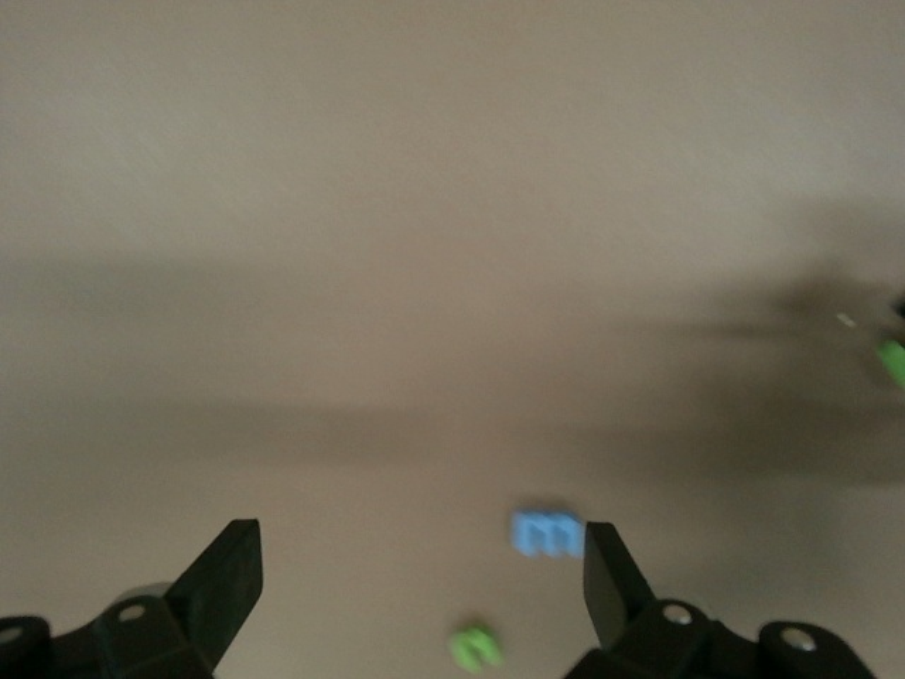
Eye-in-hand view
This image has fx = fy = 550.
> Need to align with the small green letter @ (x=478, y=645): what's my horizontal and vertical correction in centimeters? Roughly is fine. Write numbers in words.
Right: two centimetres and down: fourteen centimetres
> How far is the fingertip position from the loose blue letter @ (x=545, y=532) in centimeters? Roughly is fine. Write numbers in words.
Seventeen centimetres
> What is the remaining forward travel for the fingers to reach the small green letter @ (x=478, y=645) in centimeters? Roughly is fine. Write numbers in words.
Sixteen centimetres
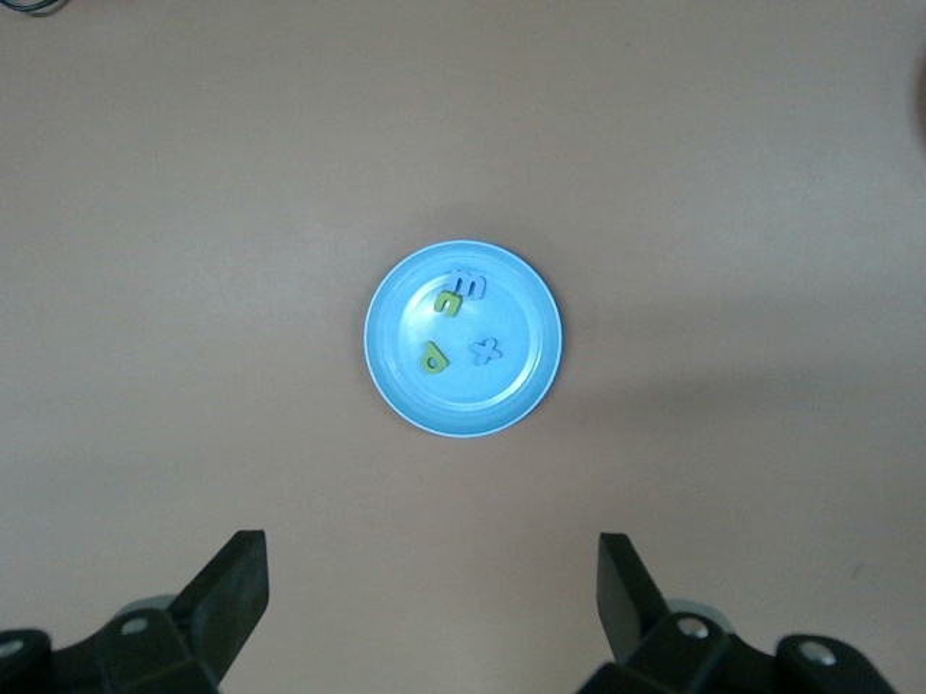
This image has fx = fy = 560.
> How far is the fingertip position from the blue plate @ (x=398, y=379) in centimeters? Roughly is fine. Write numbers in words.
Forty-three centimetres
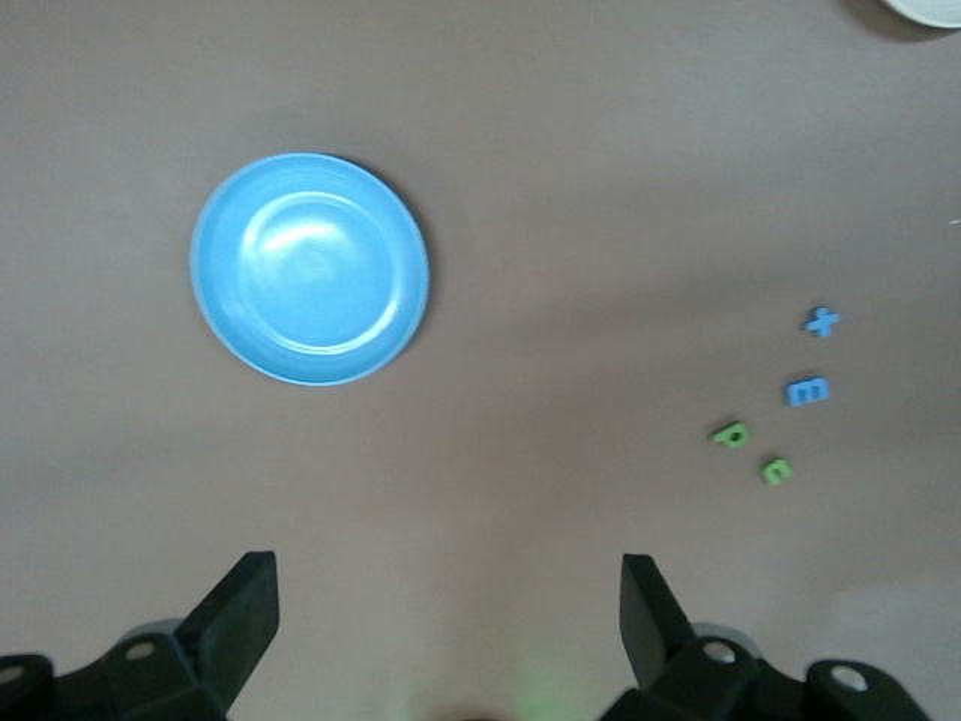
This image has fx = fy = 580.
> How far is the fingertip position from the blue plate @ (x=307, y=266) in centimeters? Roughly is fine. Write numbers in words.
Forty-one centimetres
